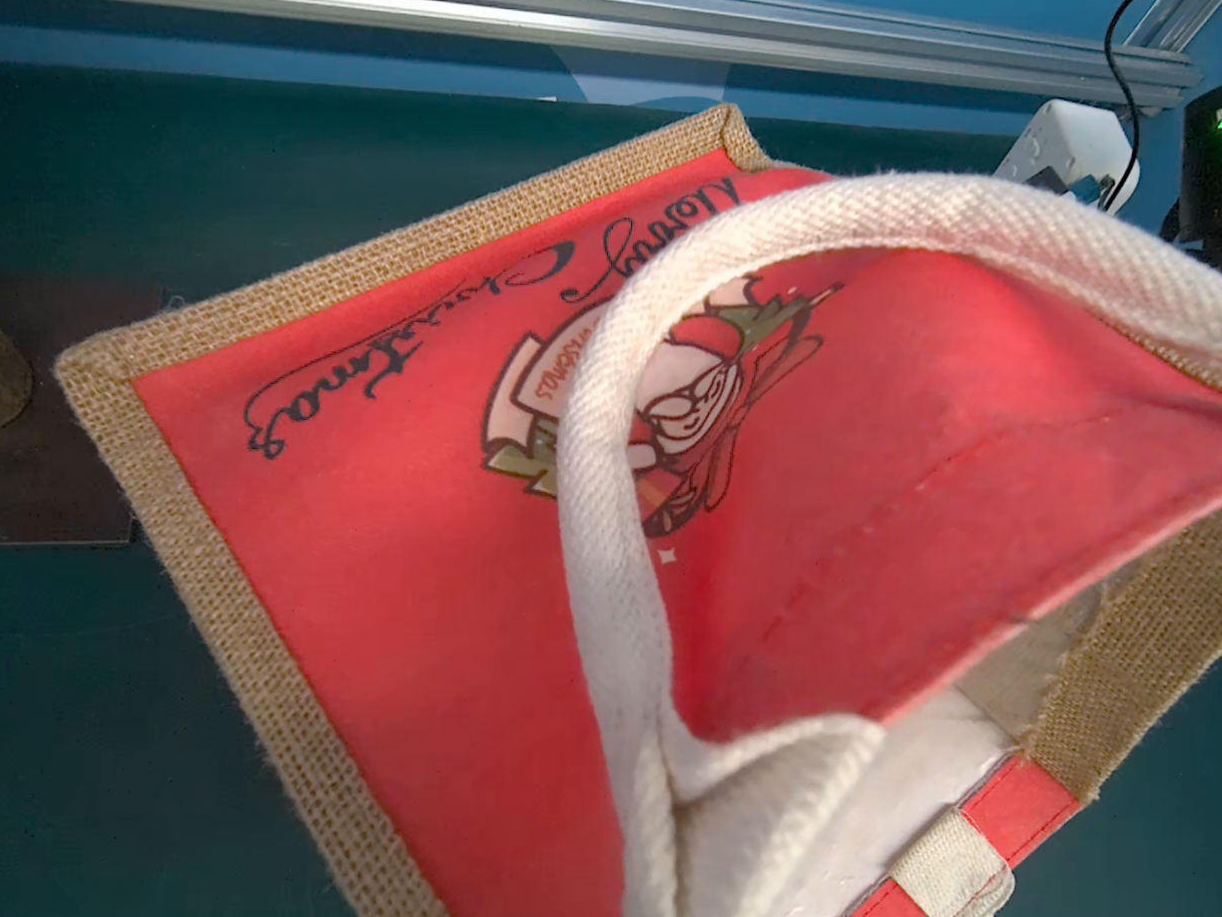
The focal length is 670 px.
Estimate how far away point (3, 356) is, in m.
0.289
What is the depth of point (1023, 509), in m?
0.079
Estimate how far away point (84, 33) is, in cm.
38.4
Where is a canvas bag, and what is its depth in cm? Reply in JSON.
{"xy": [972, 464], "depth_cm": 8.3}
